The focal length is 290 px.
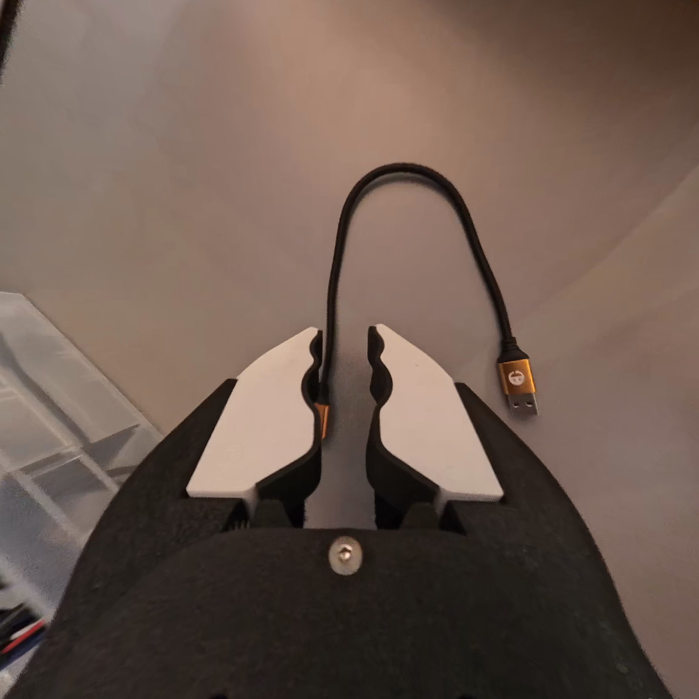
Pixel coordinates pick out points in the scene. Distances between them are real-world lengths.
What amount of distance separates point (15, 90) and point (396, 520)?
0.366 m

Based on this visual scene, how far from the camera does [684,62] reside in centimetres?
12.5

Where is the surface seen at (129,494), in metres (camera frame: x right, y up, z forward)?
(-0.046, -0.030, 0.061)

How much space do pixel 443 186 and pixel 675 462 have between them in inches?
7.25

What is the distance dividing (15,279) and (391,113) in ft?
0.923

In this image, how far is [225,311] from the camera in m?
0.186

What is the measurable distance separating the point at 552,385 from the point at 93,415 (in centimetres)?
26.6

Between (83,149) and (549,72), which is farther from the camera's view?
(83,149)

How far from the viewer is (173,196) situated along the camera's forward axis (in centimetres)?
18.0

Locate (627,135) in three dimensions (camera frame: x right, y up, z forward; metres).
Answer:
(0.126, 0.097, 0.133)

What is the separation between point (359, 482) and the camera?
187 mm

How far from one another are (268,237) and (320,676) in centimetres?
17.9

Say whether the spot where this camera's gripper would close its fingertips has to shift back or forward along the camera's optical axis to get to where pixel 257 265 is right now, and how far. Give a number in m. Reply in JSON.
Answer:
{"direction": "forward", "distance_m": 0.033}

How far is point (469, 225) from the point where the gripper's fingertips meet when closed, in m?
0.082

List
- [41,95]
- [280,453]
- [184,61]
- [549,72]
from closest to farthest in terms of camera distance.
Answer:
[280,453] → [549,72] → [184,61] → [41,95]

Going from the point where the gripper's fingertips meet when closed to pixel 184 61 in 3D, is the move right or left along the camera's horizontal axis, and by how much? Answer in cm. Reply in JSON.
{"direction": "left", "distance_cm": 9.2}

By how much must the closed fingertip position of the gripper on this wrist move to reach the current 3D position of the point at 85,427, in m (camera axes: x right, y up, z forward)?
(-0.150, -0.053, 0.024)

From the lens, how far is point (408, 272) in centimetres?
16.1

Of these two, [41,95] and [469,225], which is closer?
[469,225]

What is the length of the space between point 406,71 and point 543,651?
20.8 centimetres

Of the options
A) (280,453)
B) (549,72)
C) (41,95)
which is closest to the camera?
(280,453)

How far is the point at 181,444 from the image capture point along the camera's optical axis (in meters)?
0.072

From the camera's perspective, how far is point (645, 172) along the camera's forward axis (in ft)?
0.440

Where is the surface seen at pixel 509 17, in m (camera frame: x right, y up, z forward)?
(0.073, 0.152, 0.134)

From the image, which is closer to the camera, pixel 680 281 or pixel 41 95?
pixel 680 281

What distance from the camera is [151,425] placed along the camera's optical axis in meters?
0.207

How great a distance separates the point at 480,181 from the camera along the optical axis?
0.485 ft
